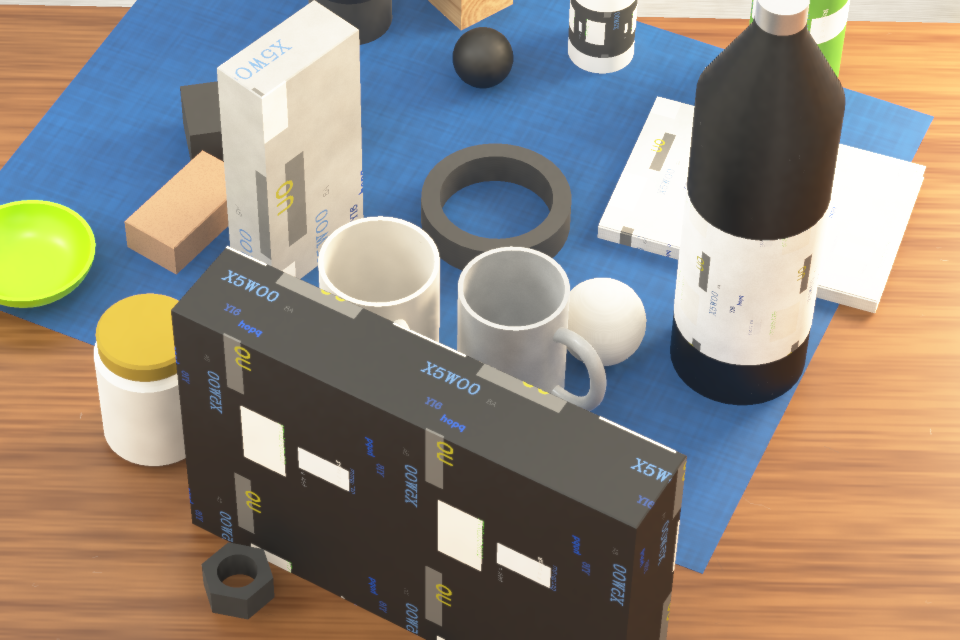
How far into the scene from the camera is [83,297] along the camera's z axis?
6.140 ft

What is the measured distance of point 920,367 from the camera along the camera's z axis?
6.048 feet

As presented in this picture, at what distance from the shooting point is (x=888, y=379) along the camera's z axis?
1.84m

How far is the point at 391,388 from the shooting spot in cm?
156.5

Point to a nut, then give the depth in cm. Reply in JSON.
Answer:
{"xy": [238, 565], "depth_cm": 172.0}

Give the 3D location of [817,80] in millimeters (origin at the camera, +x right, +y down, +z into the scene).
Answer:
(194, -138, 1641)

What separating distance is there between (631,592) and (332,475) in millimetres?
194

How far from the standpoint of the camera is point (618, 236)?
75.02 inches

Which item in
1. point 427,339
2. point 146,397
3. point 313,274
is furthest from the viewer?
point 313,274

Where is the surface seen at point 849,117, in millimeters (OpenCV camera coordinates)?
(258, -142, 1993)

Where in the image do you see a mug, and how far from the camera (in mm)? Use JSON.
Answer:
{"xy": [523, 301], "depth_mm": 1805}

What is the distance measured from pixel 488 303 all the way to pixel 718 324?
0.15 m

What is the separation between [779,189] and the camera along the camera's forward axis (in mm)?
1670

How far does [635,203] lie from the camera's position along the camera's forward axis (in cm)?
191.9

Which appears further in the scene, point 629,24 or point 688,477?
point 629,24

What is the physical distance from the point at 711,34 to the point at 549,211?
8.39 inches

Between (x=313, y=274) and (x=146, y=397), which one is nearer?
(x=146, y=397)

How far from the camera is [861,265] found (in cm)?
188.5

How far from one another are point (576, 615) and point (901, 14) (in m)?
1.58
